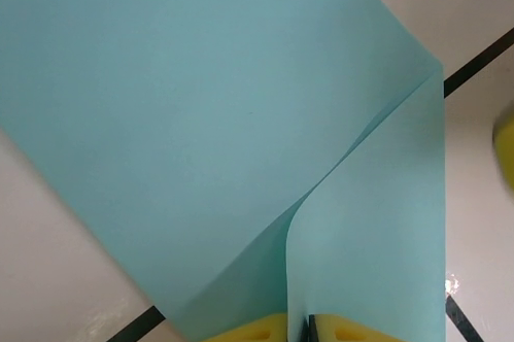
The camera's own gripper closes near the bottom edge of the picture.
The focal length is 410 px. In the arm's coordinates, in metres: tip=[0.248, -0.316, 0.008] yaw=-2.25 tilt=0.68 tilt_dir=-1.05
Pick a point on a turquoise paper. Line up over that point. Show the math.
Turquoise paper: at (185, 79)
Going straight down, the gripper lands at: (302, 333)
Gap right in the image: about -0.028 m
Gap up in the image: about 0.058 m
Image right, in the arm's axes = (cos(yaw), sin(yaw)) = (cos(-2.25), sin(-2.25)) = (-0.628, -0.778)
Image up, in the arm's axes = (-sin(yaw), cos(yaw)) = (0.778, -0.628)
Move = gap right * image right + gap up * image up = -0.028 * (-0.628, -0.778) + 0.058 * (0.778, -0.628) = (0.063, -0.015) m
Target = tip + move = (0.248, -0.316) + (0.063, -0.015) = (0.311, -0.331) m
Distance to move = sqrt(0.063^2 + (-0.015)^2) = 0.065 m
Already lined up (within 0.02 m)? 0.065 >= 0.02, so no
